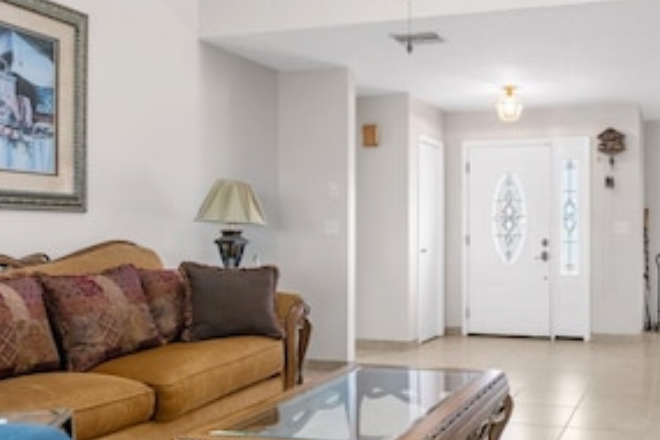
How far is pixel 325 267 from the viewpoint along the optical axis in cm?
547

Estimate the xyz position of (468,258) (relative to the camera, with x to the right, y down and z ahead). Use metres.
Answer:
(1.52, 0.42, 7.01)

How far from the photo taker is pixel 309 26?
4.54 meters

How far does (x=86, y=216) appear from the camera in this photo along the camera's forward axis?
413 centimetres

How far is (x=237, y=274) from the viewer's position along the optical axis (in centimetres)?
394

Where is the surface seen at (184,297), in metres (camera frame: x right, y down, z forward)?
(-0.75, 0.43, 3.89)

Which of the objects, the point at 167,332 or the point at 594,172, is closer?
the point at 167,332

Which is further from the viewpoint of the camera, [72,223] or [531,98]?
[531,98]

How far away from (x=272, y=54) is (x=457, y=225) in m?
2.86

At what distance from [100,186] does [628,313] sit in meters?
4.86

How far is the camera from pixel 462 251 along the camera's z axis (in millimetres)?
7012

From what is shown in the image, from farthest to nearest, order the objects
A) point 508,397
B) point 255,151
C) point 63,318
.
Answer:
1. point 255,151
2. point 63,318
3. point 508,397

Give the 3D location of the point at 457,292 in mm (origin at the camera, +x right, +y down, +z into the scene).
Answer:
(1398, 794, 7031)

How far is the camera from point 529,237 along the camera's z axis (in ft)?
22.0

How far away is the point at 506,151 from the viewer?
22.5 feet

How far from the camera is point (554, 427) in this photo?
345 cm

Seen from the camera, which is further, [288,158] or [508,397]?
[288,158]

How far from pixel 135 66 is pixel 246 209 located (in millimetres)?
1078

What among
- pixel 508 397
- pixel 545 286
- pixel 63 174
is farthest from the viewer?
pixel 545 286

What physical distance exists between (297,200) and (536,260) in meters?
2.66

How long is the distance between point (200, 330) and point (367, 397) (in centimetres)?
152

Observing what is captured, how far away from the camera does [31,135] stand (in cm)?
382

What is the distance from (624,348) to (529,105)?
2.65 meters
